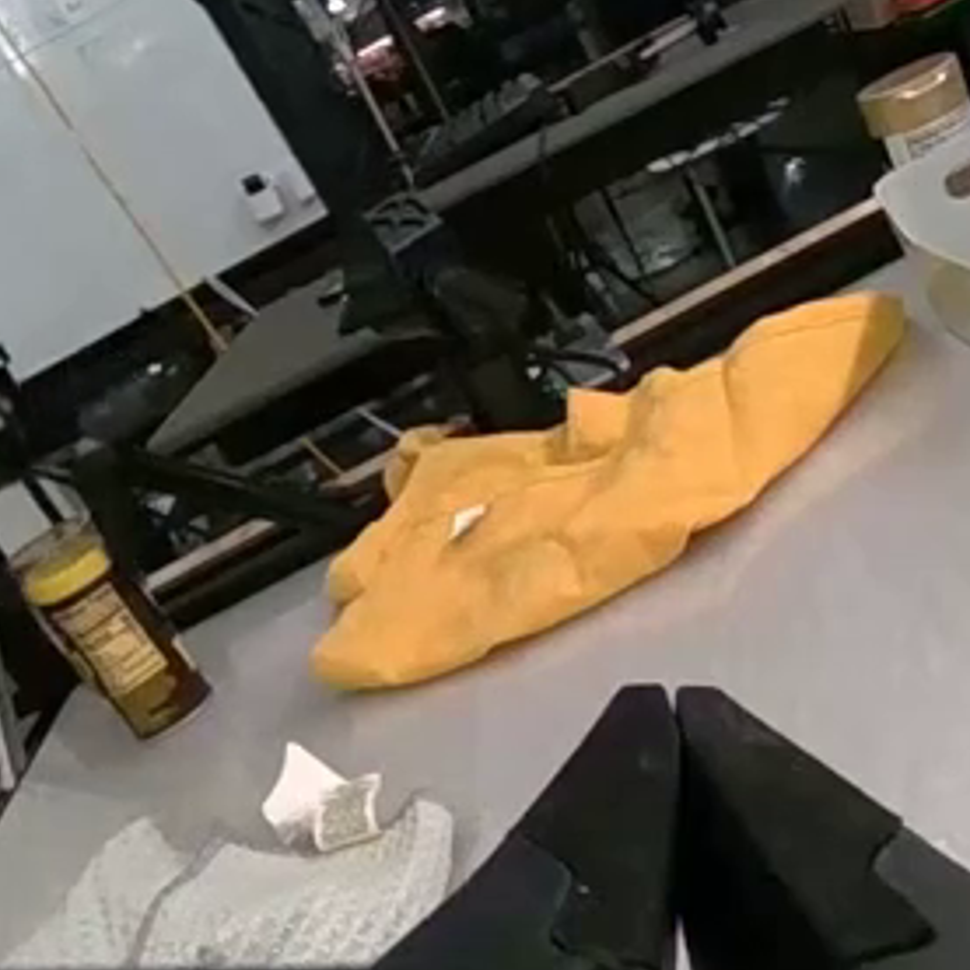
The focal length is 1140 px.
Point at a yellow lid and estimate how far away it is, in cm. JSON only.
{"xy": [915, 96], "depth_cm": 66.3}
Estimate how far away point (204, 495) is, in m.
0.755
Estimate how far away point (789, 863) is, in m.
0.070
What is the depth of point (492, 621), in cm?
53.6
